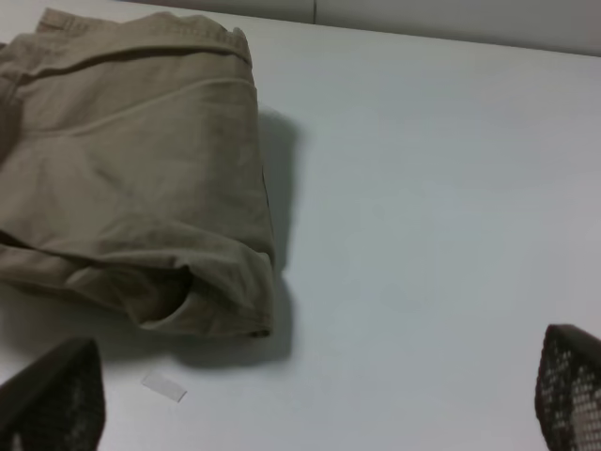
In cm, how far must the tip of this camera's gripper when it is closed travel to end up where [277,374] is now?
27.4

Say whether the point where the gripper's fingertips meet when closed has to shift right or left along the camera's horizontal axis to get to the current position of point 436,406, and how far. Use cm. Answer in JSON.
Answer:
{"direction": "right", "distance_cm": 8.5}

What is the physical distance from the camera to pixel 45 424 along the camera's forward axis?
9.4cm

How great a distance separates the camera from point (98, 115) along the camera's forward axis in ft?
1.392

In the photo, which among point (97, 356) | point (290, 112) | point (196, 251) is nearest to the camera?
point (97, 356)

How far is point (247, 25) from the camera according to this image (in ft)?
2.125

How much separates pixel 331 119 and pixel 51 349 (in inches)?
12.54

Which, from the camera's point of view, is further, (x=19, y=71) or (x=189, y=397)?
(x=19, y=71)

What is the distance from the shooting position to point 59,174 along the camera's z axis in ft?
1.240

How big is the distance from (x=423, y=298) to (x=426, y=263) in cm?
3.3

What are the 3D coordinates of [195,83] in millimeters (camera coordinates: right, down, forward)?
(-80, -113, 440)

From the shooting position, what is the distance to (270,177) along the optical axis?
0.501 metres

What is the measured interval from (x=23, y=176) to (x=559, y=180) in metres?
0.432

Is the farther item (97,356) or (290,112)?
(290,112)

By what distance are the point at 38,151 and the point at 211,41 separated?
15.9 cm

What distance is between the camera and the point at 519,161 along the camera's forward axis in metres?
0.520

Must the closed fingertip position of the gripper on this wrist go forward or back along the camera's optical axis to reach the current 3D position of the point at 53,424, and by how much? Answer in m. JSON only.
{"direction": "back", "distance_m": 0.023}

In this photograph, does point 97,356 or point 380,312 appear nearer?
point 97,356

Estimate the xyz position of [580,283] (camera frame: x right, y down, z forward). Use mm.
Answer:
(215, 41, 437)

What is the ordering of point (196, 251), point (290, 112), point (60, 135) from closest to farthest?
point (196, 251) < point (60, 135) < point (290, 112)

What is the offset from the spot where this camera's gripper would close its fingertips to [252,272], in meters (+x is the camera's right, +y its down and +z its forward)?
(-0.036, -0.002, 0.255)

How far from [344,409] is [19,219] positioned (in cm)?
23.5

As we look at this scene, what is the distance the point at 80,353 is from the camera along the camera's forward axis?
0.352 feet

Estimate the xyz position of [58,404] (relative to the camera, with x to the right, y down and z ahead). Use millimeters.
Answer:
(-41, 30, 99)

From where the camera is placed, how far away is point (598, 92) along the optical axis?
0.586 meters

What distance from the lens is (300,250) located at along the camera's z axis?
45.1 cm

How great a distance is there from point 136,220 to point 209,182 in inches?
2.59
